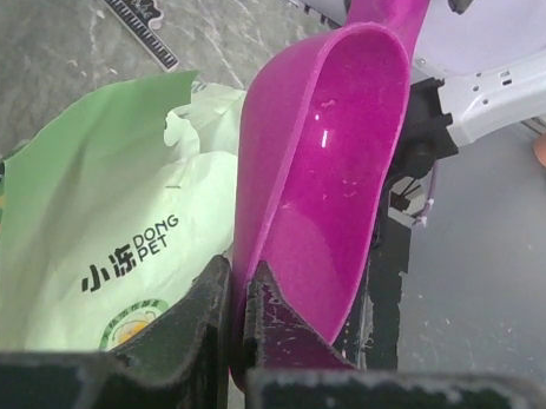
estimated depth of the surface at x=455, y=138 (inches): 21.2
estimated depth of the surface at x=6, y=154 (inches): 17.7
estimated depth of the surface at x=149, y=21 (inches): 22.7
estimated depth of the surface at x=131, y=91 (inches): 8.6
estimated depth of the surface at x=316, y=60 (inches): 5.6
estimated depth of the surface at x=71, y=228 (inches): 8.4
